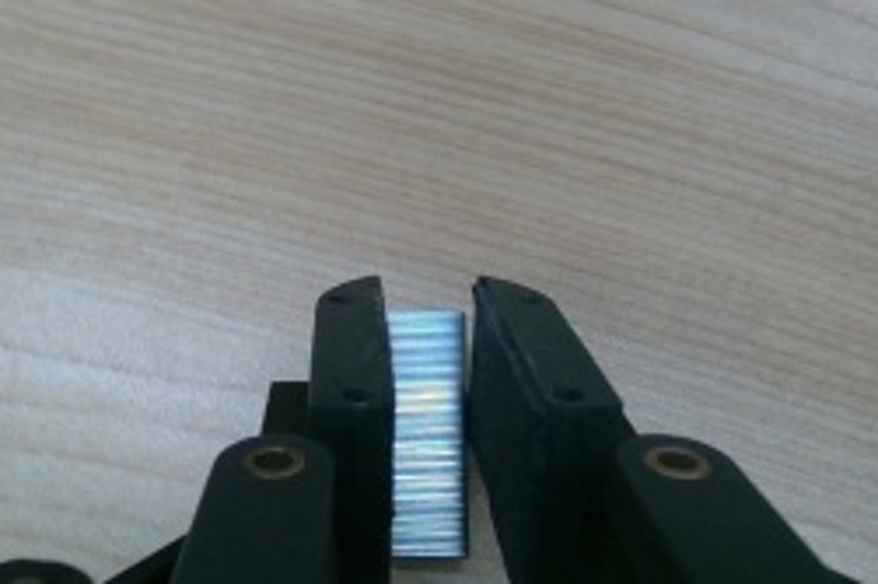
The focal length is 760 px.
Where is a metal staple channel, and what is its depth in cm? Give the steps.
Location: (428, 333)
Endpoints: (426, 312), (426, 557)
Apparent size = 557 - 312 = 245 px
True size ≈ 3.2 cm
Distance from the camera = focal length × true size / apparent size = 760 × 3.2 / 245 = 9.9 cm
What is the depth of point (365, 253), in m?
0.129
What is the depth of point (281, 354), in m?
0.123
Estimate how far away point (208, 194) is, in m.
0.135
